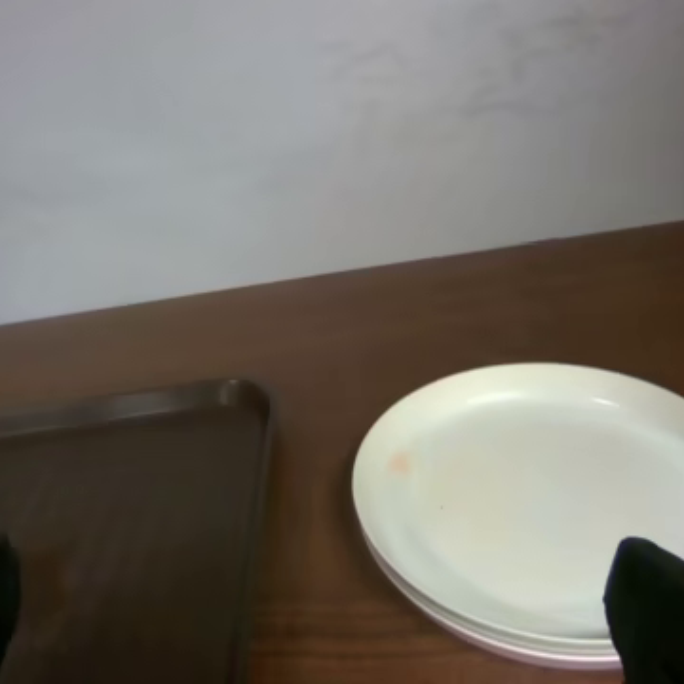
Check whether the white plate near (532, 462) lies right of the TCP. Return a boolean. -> True
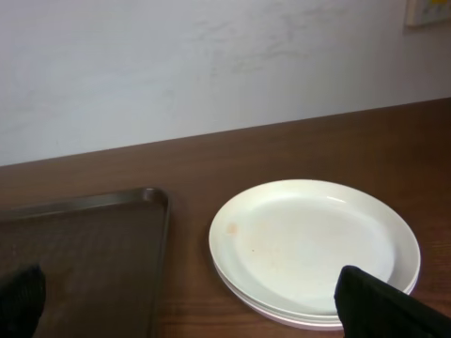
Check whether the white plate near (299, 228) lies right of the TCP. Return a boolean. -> True
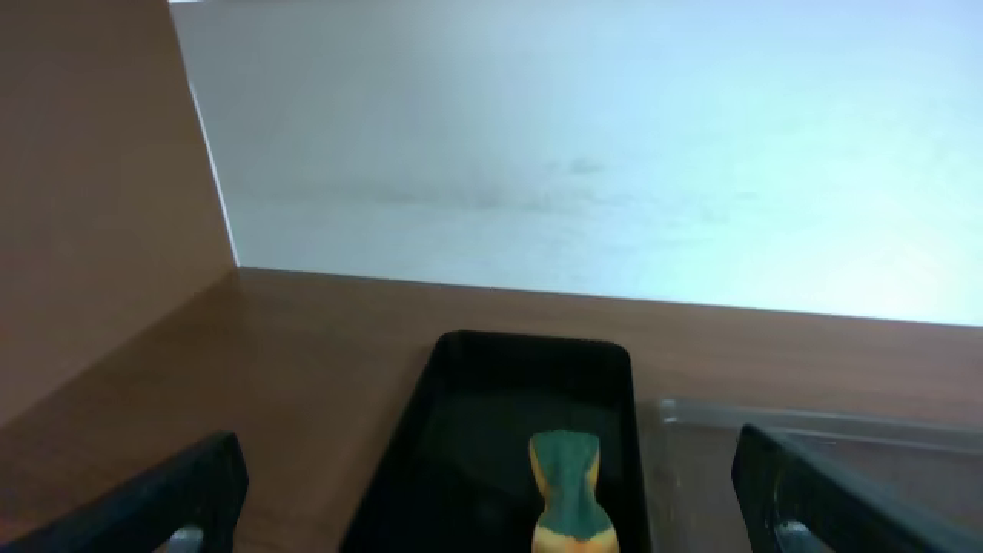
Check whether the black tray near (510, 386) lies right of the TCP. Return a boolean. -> True
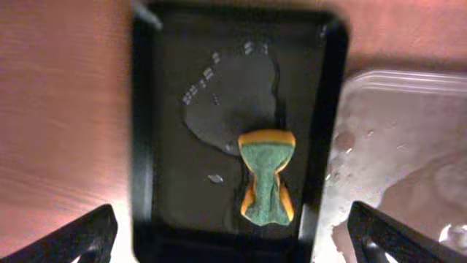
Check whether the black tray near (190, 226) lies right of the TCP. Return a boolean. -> False
